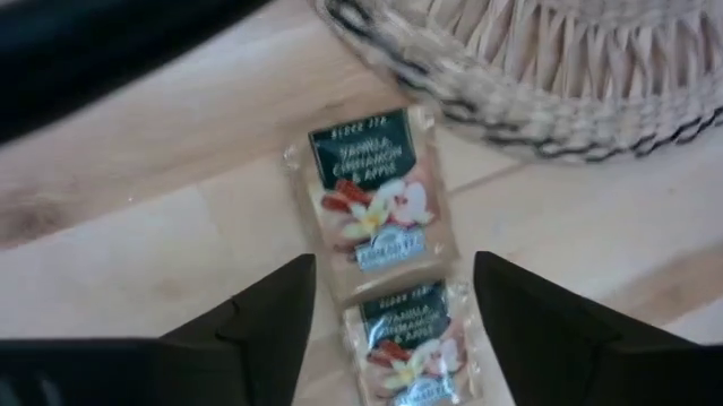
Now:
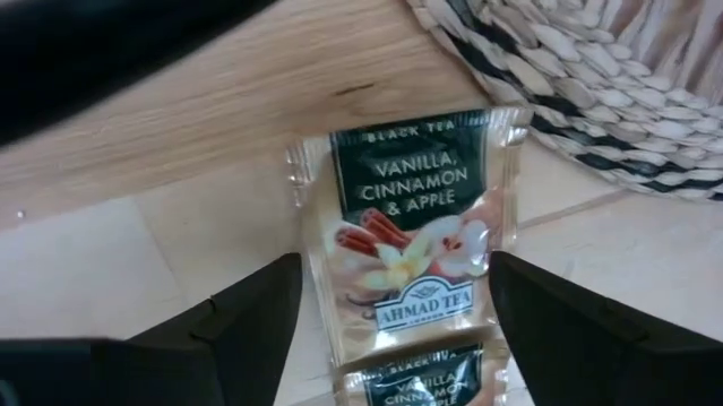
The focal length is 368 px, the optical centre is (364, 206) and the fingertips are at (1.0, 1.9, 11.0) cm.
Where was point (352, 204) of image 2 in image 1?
[328, 178]
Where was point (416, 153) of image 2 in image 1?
[366, 139]
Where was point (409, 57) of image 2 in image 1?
[362, 84]
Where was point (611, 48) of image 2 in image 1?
[488, 68]
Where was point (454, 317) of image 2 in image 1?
[414, 255]
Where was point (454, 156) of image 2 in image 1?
[390, 140]
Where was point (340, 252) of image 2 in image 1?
[325, 214]
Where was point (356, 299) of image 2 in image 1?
[341, 247]
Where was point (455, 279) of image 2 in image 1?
[408, 226]
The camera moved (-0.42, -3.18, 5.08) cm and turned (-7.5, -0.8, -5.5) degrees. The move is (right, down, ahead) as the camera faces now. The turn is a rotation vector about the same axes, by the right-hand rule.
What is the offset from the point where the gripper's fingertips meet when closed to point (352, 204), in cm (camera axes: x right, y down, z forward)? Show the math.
In image 1: (328, 178)
Lens distortion: small
Corrected for the turn = (328, 178) rotated by (7.5, 0.8, 5.5) degrees = (338, 126)
Parallax in y = 126 − 204 = -78 px
Pixels from centre = 126 − 206 = -80 px
Depth = (focal length × move down − pixels from centre × move ahead) ÷ parallax = (368 × (-3.18) − (-80) × 5.08) ÷ (-78) = (-1170.24 − (-406.4)) ÷ (-78) = -763.84 ÷ (-78) = 9.8 cm
Right of the camera = (x − centre x) × depth ÷ focal length = (352 − 364) × 9.8 ÷ 368 = -0.3 cm
Down from the camera = (y − centre y) × depth ÷ focal length = (204 − 206) × 9.8 ÷ 368 = -0.1 cm
Offset = (right, down, depth) − fingertips = (-0.3, -0.1, 9.8) − (1.0, 1.9, 11.0) = (-1.3, -2.0, -1.2) cm
Between the fingers? no
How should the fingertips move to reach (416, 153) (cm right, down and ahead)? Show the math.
In image 1: (366, 139)
Lens distortion: small
Corrected for the turn = (366, 139) rotated by (7.5, 0.8, 5.5) degrees = (380, 89)
Parallax in y = 89 − 153 = -64 px
Pixels from centre = 89 − 206 = -117 px
Depth = (focal length × move down − pixels from centre × move ahead) ÷ parallax = (368 × (-3.18) − (-117) × 5.08) ÷ (-64) = (-1170.24 − (-594.36)) ÷ (-64) = -575.88 ÷ (-64) = 9.0 cm
Right of the camera = (x − centre x) × depth ÷ focal length = (416 − 364) × 9.0 ÷ 368 = 1.3 cm
Down from the camera = (y − centre y) × depth ÷ focal length = (153 − 206) × 9.0 ÷ 368 = -1.3 cm
Offset = (right, down, depth) − fingertips = (1.3, -1.3, 9.0) − (1.0, 1.9, 11.0) = (0.3, -3.2, -2.0) cm
Between the fingers? no
